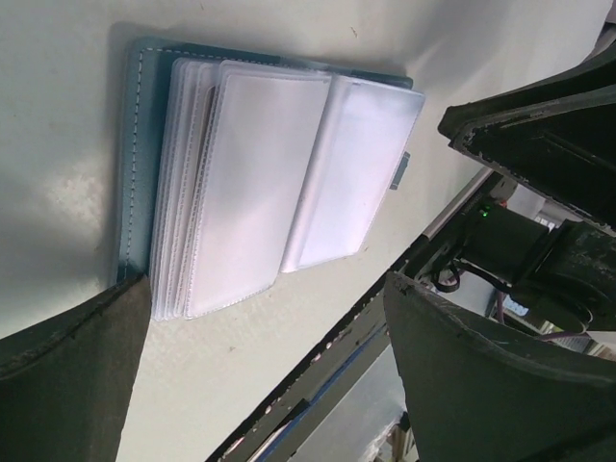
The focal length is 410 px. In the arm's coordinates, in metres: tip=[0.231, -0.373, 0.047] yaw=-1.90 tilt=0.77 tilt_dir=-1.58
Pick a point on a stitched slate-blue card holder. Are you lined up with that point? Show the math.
Stitched slate-blue card holder: at (153, 53)
Spot straight below the gripper: (231, 255)
Error right in the picture ≈ -0.012 m
Error up in the picture ≈ 0.074 m
Picture right, in the arm's axes = (cos(yaw), sin(yaw)) = (cos(-1.90), sin(-1.90)) = (-0.323, -0.946)
Picture up, in the arm's axes = (-sin(yaw), cos(yaw)) = (0.946, -0.323)
Move = error right * picture right + error up * picture up = -0.012 * (-0.323, -0.946) + 0.074 * (0.946, -0.323) = (0.074, -0.013) m
New position = tip + move = (0.231, -0.373) + (0.074, -0.013) = (0.305, -0.386) m
Length of the move = sqrt(0.074^2 + (-0.013)^2) = 0.075 m
Lined up (within 0.02 m)? 0.075 >= 0.02, so no
